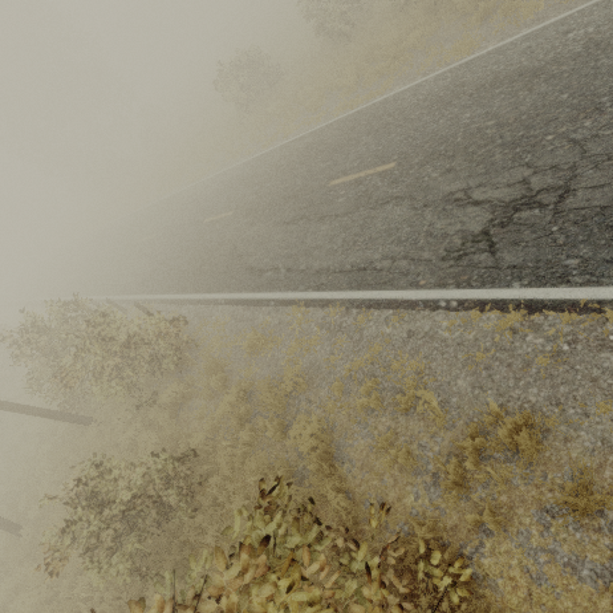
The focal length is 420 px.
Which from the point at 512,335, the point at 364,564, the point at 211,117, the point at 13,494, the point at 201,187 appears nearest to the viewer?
the point at 364,564

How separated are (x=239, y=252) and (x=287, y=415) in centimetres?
657

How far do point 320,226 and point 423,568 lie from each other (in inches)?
306

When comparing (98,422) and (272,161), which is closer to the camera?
(98,422)

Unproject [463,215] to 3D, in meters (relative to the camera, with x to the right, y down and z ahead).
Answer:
(2.84, -1.67, 7.75)

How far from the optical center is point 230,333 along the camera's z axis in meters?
11.5

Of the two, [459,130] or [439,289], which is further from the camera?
[459,130]

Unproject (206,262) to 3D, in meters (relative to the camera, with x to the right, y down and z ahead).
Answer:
(-3.55, -1.59, 14.79)

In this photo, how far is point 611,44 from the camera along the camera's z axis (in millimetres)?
7639

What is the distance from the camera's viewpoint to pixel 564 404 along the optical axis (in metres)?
5.29

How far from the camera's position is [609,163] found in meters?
6.33

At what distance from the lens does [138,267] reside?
66.1ft

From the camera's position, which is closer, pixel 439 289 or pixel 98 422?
pixel 439 289

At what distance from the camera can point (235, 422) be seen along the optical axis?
28.7 feet

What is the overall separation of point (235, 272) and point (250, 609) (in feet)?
34.0

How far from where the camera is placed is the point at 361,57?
15.7 meters

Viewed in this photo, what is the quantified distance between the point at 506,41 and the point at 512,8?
1.78m

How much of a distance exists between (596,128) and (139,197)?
30808 millimetres

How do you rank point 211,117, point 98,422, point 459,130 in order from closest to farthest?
point 459,130
point 98,422
point 211,117

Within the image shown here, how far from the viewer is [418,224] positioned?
843cm

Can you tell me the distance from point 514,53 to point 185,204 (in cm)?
1565

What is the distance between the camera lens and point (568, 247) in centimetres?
611
